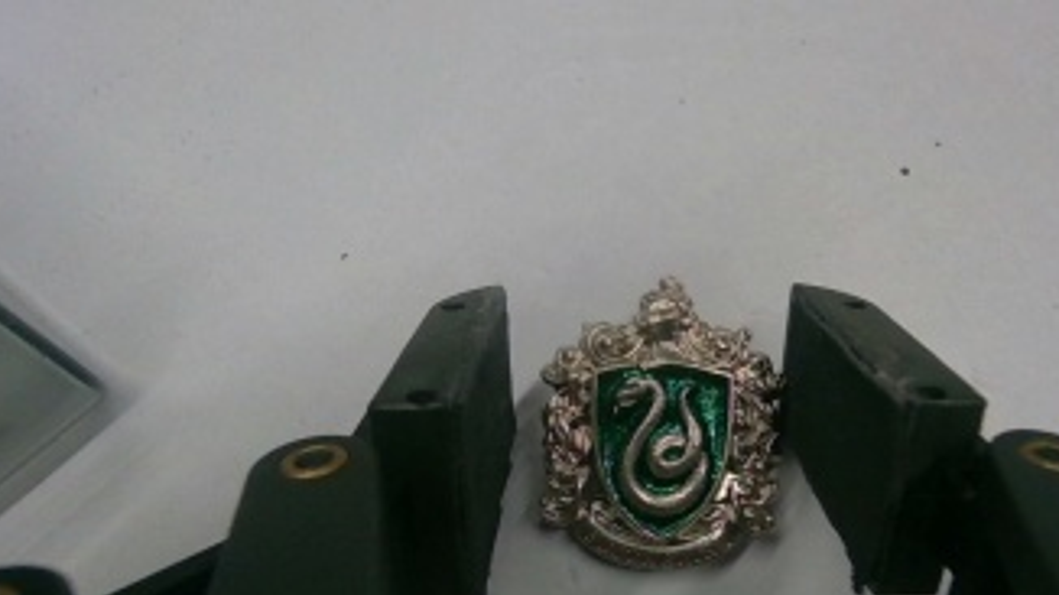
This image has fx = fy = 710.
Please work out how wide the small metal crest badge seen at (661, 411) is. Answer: 3.0 centimeters
